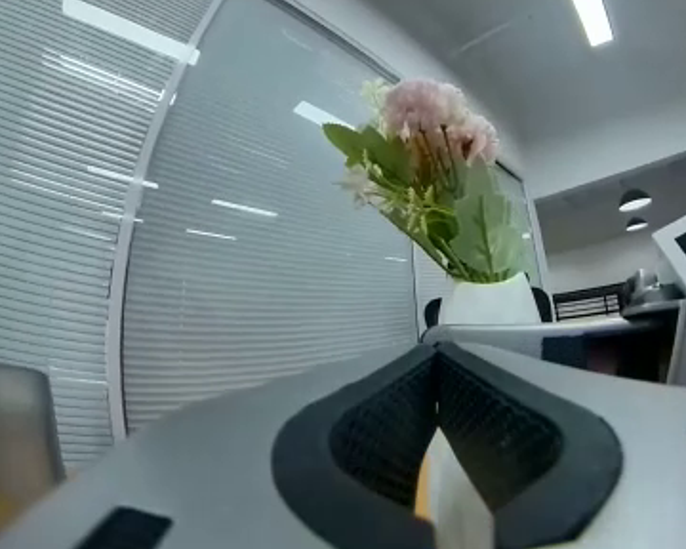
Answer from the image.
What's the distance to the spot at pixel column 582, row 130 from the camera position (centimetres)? approximately 212.7 centimetres
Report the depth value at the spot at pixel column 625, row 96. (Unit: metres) approximately 1.678 metres
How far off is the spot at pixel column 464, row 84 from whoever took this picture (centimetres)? approximately 197.0 centimetres
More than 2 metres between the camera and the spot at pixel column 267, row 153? no
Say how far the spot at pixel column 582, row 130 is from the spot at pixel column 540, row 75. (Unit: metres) approximately 0.839 metres
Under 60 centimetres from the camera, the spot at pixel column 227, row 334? no
